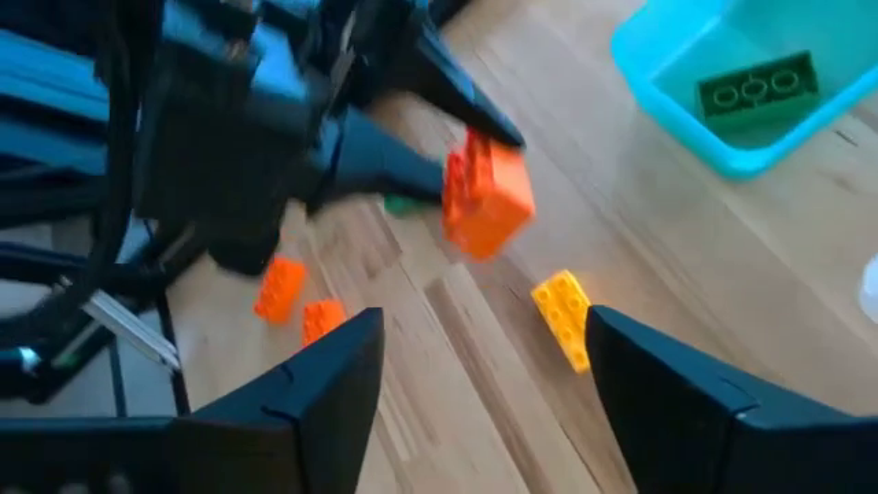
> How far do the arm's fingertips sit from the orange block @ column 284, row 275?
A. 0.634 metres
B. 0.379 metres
B
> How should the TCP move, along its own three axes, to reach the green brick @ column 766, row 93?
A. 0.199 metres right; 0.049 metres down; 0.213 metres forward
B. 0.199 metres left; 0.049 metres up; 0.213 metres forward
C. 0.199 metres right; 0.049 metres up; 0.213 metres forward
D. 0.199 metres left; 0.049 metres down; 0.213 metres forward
C
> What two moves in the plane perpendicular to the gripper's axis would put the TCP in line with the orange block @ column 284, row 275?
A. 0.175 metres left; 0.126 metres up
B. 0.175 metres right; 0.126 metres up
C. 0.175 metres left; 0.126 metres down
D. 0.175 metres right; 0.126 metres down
C
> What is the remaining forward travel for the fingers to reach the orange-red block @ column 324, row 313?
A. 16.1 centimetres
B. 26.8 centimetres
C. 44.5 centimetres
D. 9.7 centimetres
B
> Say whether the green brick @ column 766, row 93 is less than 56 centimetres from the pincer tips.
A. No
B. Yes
B
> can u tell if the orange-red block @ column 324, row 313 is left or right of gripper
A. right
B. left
B
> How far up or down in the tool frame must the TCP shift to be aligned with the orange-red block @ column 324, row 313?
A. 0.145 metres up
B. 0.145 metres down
B
